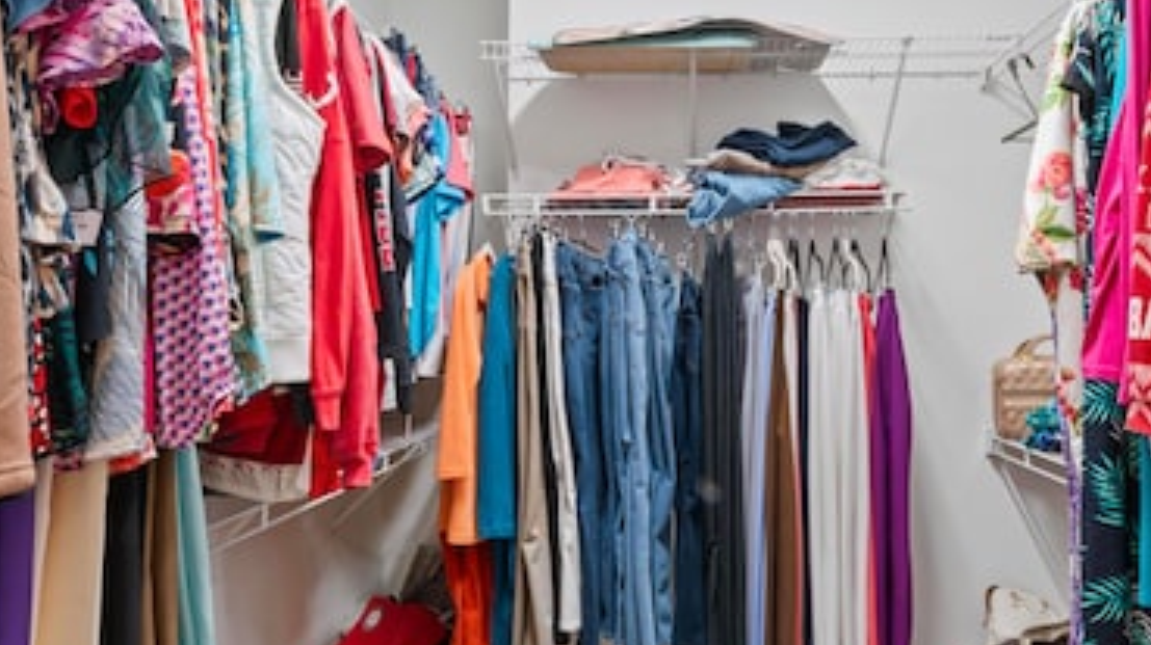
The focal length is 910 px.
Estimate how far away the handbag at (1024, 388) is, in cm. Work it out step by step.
Endpoints: (1023, 340), (1023, 439)
Real span: about 22.9 cm
Apparent span = 439 - 340 = 99 px
Depth = focal length * real span / apparent span = 910 * 22.9 / 99 = 210.5 cm
